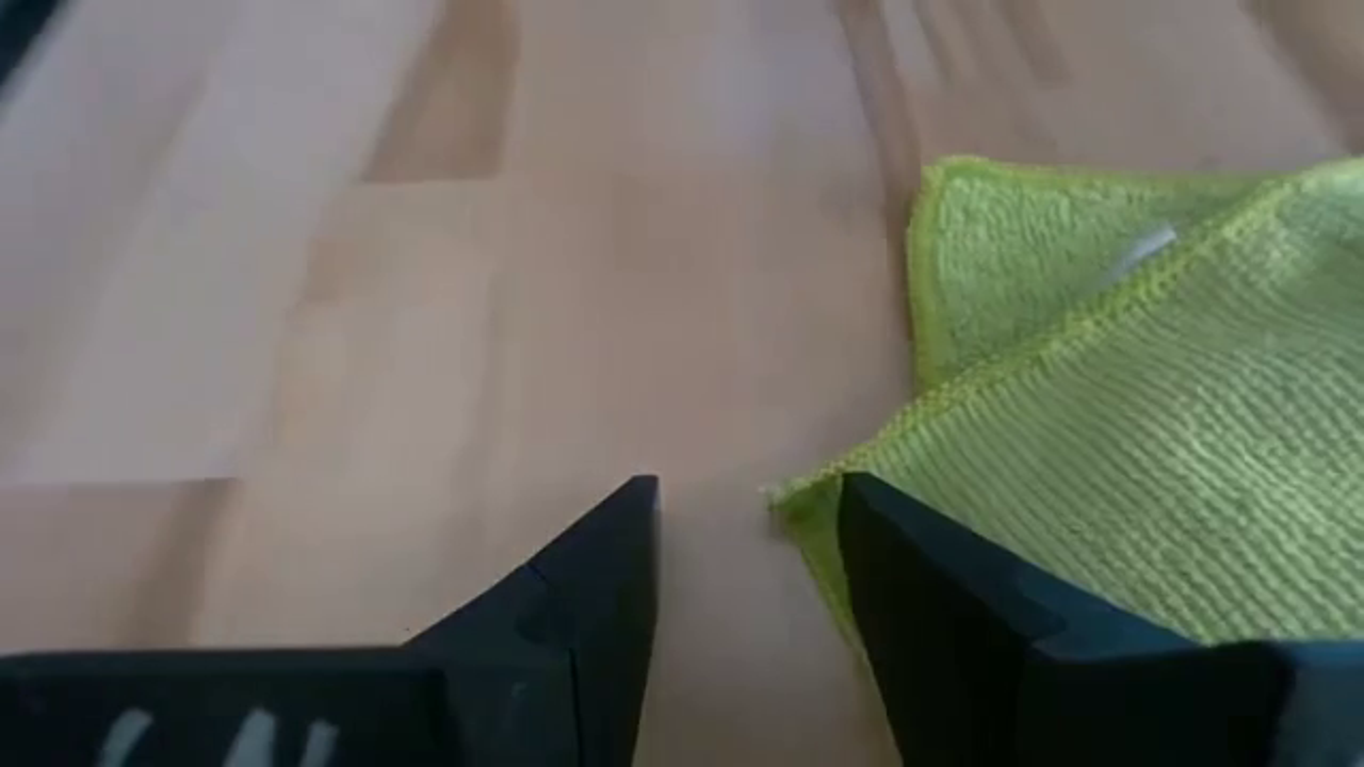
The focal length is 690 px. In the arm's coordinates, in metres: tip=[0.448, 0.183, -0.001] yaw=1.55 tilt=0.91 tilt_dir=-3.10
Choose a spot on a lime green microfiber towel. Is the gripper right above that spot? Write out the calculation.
Lime green microfiber towel: pixel (1130, 433)
Going straight down, the gripper lands at: (752, 512)
Error right in the image ≈ 0.062 m
Error up in the image ≈ 0.010 m
Image right, in the arm's axes = (cos(yaw), sin(yaw)) = (cos(1.55), sin(1.55)) = (0.021, 1.000)
Image up, in the arm's axes = (-sin(yaw), cos(yaw)) = (-1.000, 0.021)
Move = error right × image right + error up × image up = 0.062 × (0.021, 1.000) + 0.010 × (-1.000, 0.021) = (-0.009, 0.062) m
New position = tip + move = (0.448, 0.183) + (-0.009, 0.062) = (0.439, 0.245) m
Length of the move = √((-0.009)² + 0.062²) = 0.063 m
Lined up (within 0.02 m)? 0.063 ≥ 0.02, so no
